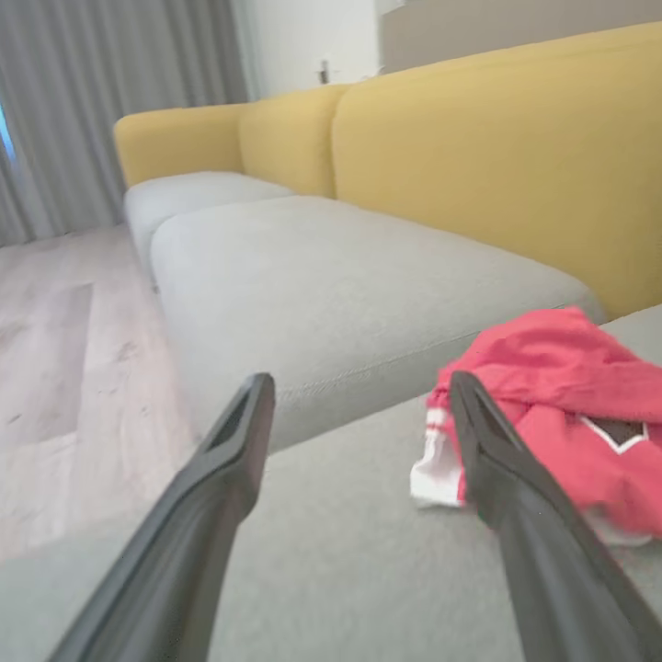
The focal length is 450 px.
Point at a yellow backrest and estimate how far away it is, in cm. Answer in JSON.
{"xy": [589, 148], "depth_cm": 66.0}
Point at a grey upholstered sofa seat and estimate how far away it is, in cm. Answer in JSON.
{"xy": [327, 295], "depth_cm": 60.6}
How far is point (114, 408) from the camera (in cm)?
105.5
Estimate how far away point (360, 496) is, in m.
0.276
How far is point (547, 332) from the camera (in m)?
0.268
